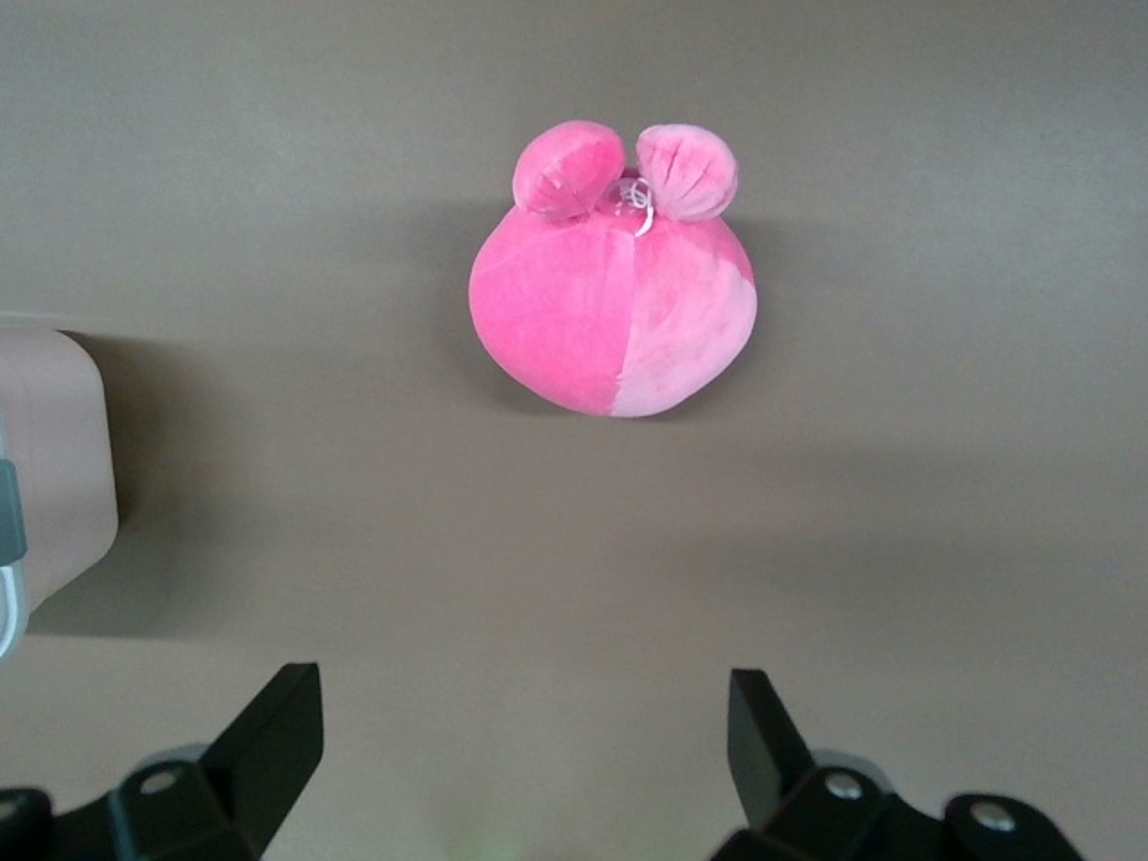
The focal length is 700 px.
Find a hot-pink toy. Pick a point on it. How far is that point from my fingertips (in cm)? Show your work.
Where the fingertips would meet: at (532, 686), depth: about 16.4 cm
Hot-pink toy: at (616, 296), depth: about 38.5 cm
Forward = object depth - fingertip depth = 38.5 - 16.4 = 22.1 cm
Right of the fingertips: about 3.2 cm
Down from the fingertips: about -13.5 cm
Distance = sqrt(forward^2 + right^2 + down^2) = sqrt(22.1^2 + 3.2^2 + (-13.5)^2) = 26.1 cm
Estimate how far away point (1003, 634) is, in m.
0.58
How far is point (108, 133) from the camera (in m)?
0.50
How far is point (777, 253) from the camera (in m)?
0.51
